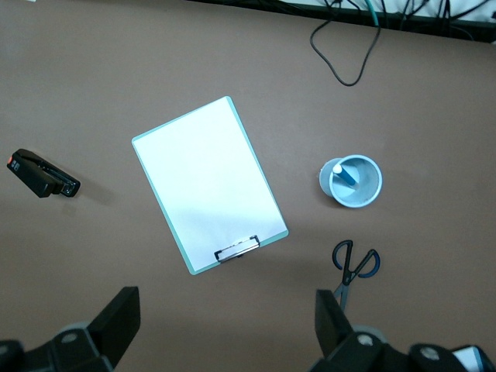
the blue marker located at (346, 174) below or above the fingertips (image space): above
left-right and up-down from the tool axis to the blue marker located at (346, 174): 7.2 inches right and 1.6 inches up
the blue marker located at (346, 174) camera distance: 20.6 inches
